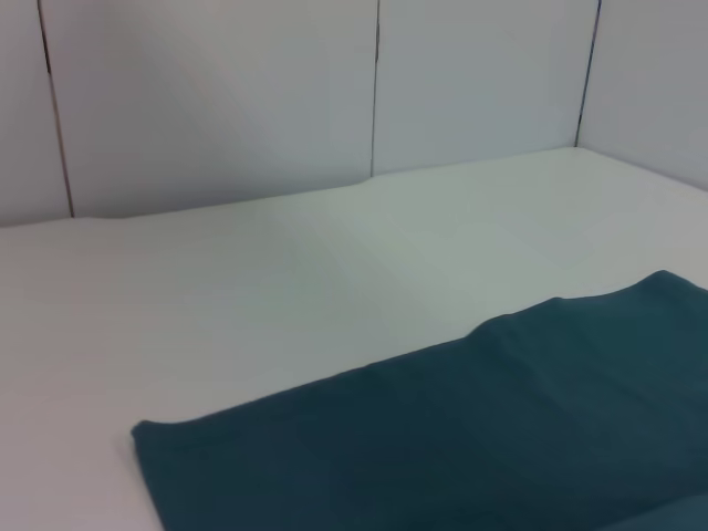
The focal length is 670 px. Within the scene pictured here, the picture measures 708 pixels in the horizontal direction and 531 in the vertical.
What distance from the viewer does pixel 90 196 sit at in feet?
2.537

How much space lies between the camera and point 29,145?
727 millimetres

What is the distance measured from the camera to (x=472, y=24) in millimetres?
931

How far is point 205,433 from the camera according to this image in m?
0.452

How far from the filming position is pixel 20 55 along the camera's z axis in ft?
2.262

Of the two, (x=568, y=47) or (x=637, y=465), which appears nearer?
(x=637, y=465)

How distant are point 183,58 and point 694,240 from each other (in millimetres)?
618

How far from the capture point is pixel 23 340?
21.68 inches

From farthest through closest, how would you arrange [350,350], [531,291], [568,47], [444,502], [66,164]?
[568,47] → [66,164] → [531,291] → [350,350] → [444,502]

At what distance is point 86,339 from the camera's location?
55.5 centimetres

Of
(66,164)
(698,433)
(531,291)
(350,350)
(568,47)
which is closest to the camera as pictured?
(698,433)

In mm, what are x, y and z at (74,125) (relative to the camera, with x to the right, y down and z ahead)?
(-294, -156, 736)

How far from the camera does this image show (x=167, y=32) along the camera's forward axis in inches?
29.28

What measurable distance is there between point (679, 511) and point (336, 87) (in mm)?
634

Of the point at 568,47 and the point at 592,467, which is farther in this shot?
the point at 568,47

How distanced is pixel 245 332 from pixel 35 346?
0.164m

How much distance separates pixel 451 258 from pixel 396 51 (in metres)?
0.327

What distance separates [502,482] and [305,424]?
0.134 m

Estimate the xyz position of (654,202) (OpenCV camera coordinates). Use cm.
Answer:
(40.4, -8.8, 89.4)

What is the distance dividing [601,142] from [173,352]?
0.813m

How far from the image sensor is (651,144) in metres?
1.006

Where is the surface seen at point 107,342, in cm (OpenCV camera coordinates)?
(-19.4, 5.9, 55.1)

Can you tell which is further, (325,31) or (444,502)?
(325,31)
